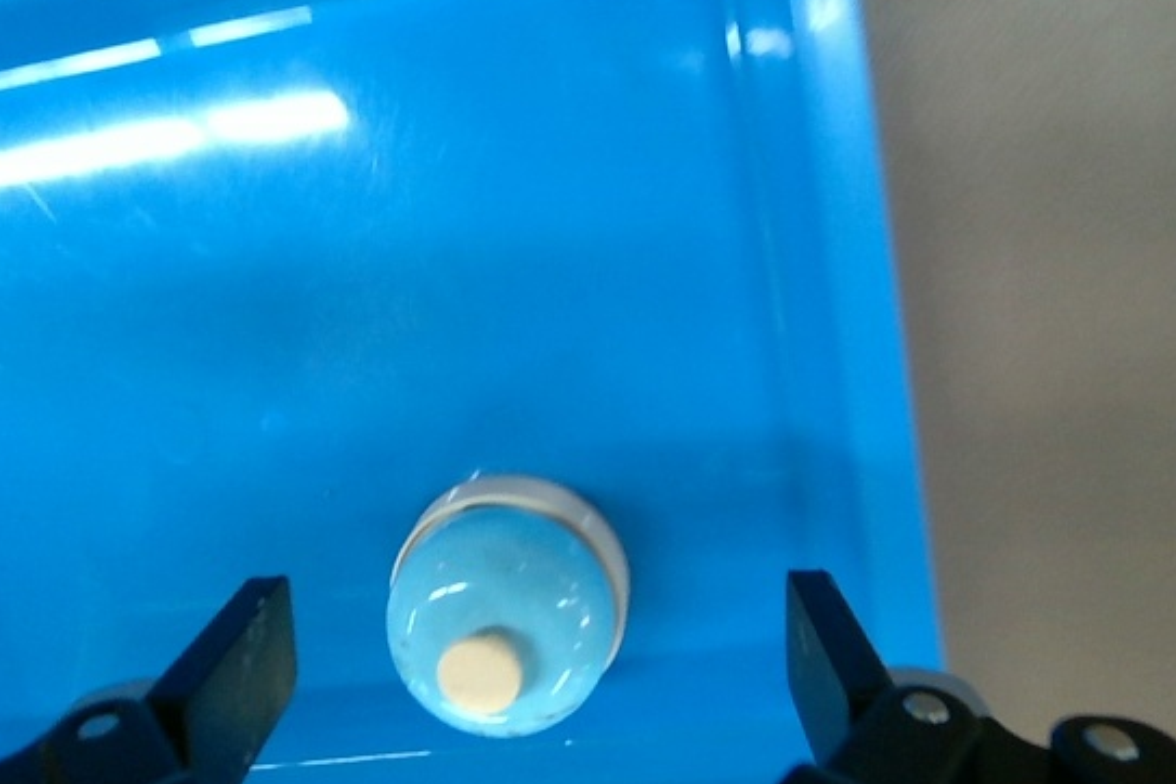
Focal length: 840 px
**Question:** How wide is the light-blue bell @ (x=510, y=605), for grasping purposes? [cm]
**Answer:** 6.3

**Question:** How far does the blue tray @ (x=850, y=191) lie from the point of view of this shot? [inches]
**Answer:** 7.2

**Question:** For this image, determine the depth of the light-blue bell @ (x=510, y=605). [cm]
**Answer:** 20.3

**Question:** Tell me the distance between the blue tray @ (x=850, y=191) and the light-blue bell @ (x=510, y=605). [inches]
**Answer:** 5.0

